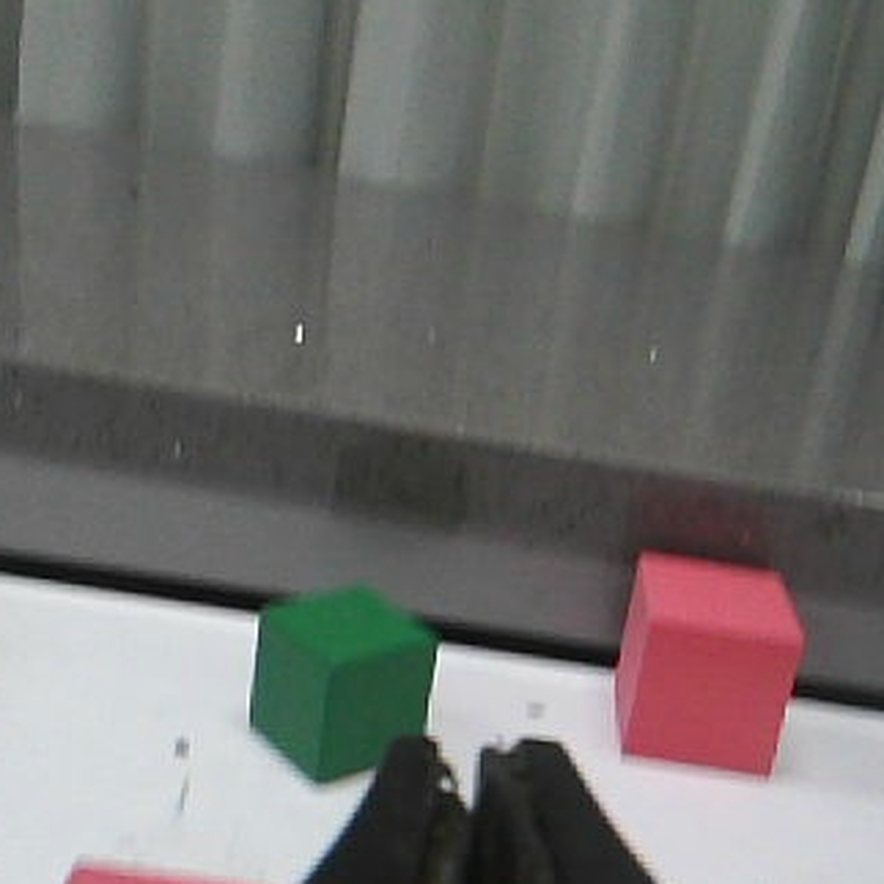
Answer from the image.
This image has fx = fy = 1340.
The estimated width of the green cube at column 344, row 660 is 6.4 cm.
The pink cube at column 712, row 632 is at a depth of 51.0 cm.
